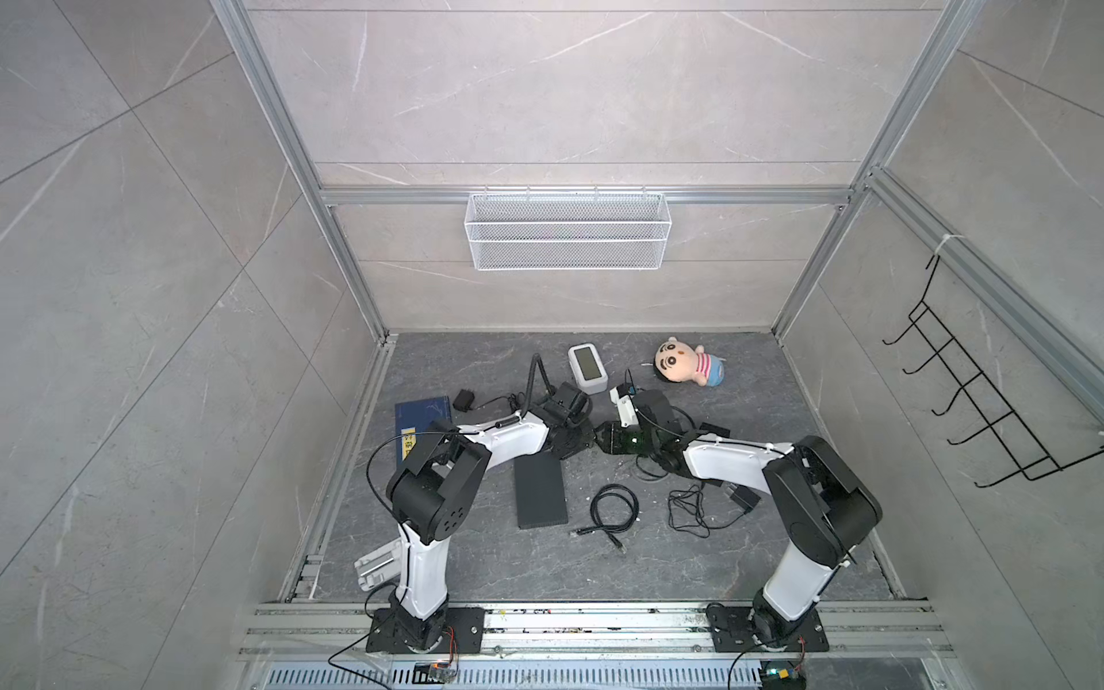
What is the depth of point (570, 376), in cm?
112.1
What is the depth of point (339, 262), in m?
1.049
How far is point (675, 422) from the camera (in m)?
0.758
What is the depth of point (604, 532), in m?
0.861
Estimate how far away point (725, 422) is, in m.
1.039
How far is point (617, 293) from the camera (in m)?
1.179
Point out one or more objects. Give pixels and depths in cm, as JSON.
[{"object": "thin black power adapter cable", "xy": [686, 507], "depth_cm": 89.7}, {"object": "coiled thick black cable", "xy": [609, 488], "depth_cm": 92.1}, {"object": "cartoon boy plush doll", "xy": [674, 360], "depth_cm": 105.3}, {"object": "aluminium mounting rail", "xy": [541, 631], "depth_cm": 76.0}]
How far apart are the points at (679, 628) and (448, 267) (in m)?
0.958
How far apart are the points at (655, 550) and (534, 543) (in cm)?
24.5
